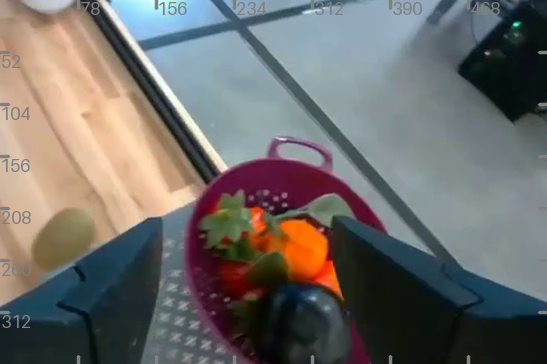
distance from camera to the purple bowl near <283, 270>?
10 inches.
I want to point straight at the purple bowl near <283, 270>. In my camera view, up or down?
Down.
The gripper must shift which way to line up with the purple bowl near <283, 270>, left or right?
Right.
